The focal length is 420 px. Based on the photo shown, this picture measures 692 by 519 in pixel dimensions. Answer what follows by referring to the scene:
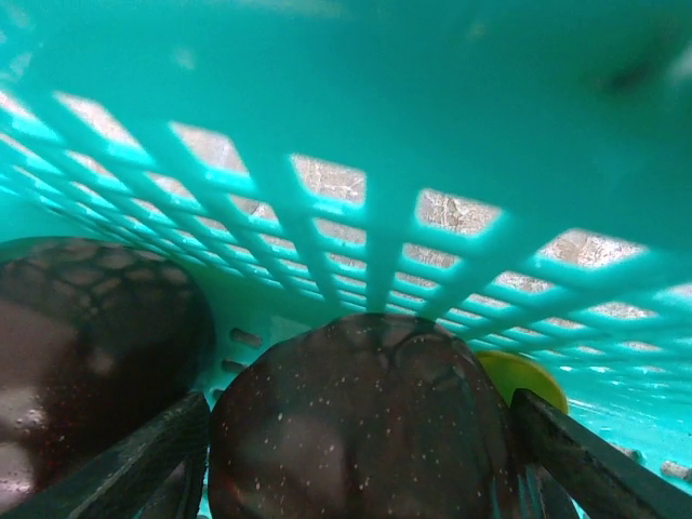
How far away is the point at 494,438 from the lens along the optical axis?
0.255 ft

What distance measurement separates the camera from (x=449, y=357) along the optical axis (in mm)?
82

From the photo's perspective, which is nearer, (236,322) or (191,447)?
(191,447)

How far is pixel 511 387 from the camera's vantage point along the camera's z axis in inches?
3.96

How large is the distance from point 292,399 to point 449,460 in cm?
2.9

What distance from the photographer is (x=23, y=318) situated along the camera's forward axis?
0.09m

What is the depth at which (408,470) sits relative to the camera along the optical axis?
6.8cm

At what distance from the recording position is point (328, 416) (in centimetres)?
7.3

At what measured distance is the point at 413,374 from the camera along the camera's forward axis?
7.9 cm

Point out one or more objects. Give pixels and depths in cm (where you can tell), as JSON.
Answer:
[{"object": "dark brown fruit", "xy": [358, 454], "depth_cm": 6.9}, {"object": "teal basket", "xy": [368, 216]}, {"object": "yellow fruit", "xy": [519, 373], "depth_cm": 10.2}]

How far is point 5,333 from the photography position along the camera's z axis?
0.09 metres

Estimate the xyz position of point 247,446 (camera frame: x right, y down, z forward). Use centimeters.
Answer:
(-1.8, 3.3, 7.5)

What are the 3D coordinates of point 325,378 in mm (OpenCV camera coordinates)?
(-4, 22, 78)

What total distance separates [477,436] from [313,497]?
0.03m

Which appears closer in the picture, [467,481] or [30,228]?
[467,481]
